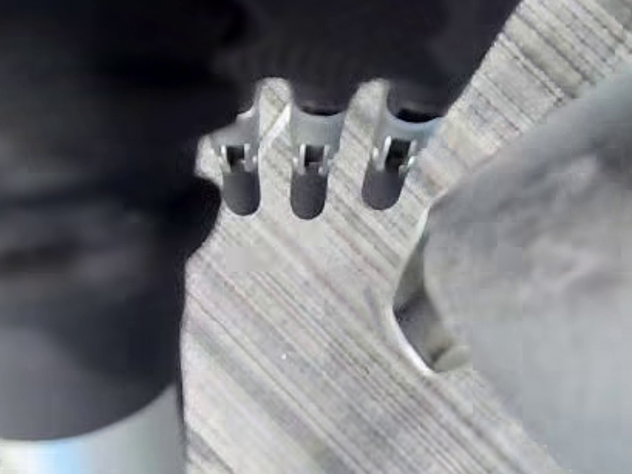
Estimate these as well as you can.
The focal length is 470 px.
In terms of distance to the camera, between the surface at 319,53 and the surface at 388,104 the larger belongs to the surface at 388,104.
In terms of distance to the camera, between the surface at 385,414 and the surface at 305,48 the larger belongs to the surface at 385,414.
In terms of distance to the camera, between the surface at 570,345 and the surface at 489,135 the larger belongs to the surface at 489,135.
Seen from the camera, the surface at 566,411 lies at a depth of 83 mm.
